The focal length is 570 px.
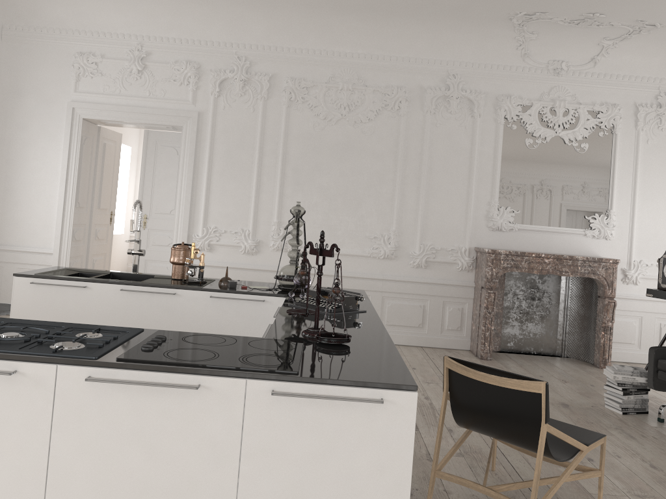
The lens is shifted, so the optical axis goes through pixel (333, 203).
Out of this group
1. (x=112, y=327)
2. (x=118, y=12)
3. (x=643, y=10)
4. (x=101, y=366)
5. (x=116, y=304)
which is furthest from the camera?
(x=118, y=12)

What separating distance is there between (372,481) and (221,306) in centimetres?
224

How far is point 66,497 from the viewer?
190 cm

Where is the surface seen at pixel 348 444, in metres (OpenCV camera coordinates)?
(0.05, 0.80, 1.92)

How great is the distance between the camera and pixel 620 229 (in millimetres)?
6955

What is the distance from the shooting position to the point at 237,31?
6.90m

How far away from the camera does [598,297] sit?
6619mm

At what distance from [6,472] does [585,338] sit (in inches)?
251

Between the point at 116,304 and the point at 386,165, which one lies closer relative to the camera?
the point at 116,304

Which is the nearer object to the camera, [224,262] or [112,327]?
[112,327]

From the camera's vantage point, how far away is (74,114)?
6886mm

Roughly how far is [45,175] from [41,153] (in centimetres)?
28

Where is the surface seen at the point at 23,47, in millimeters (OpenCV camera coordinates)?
(-3731, -1885, 6922)

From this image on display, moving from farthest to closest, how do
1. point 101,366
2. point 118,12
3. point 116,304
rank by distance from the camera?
point 118,12 → point 116,304 → point 101,366

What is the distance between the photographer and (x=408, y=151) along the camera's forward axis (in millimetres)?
6948

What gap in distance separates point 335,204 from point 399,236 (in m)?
0.86

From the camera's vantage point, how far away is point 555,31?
6.63m

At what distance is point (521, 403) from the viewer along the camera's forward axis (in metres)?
2.69

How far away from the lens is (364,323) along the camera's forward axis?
307 cm

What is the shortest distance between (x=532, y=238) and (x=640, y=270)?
4.42ft

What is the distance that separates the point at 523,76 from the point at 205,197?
13.5ft

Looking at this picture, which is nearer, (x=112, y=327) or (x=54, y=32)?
(x=112, y=327)

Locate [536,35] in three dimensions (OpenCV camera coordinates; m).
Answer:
(2.38, -1.97, 6.72)
